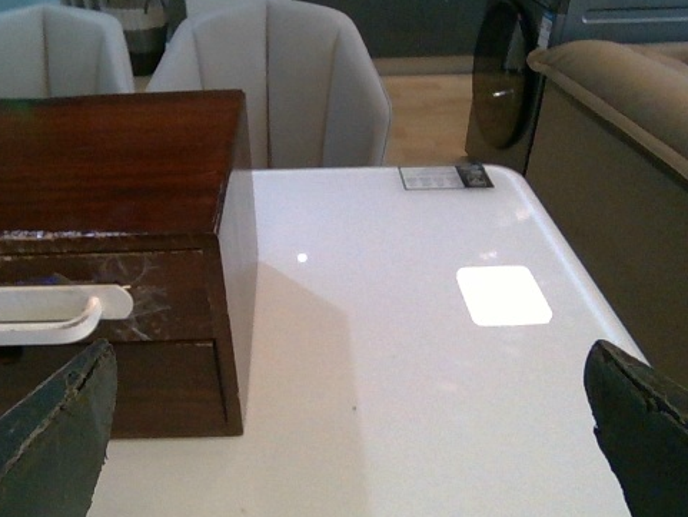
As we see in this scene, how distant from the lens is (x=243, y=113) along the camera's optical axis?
0.539 m

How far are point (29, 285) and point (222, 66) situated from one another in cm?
91.6

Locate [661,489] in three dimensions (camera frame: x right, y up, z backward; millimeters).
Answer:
(46, -33, -87)

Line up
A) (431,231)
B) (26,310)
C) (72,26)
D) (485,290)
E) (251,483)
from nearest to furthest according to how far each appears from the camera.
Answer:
(26,310) < (251,483) < (485,290) < (431,231) < (72,26)

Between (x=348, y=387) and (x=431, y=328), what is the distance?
5.00 inches

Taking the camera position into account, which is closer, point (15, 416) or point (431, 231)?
point (15, 416)

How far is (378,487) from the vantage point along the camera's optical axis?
1.527 feet

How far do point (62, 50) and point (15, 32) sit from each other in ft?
0.307

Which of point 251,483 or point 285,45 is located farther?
point 285,45

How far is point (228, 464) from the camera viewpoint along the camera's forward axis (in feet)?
1.541

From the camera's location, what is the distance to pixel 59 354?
16.04 inches

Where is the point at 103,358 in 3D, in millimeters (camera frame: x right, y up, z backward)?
(-39, -16, -91)

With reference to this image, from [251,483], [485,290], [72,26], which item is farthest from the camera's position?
[72,26]

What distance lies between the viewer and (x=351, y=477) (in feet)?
1.543

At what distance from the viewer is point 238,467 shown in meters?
0.468

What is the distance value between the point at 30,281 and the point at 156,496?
197mm

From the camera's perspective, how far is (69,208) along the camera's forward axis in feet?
1.242

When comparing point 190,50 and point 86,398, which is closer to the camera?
point 86,398

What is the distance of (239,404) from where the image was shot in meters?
0.459

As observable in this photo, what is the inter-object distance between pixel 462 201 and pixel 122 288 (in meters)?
0.576

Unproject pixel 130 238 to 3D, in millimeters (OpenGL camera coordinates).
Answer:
(-137, 13, -356)

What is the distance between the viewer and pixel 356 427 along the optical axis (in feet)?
1.673

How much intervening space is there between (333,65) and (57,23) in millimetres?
580
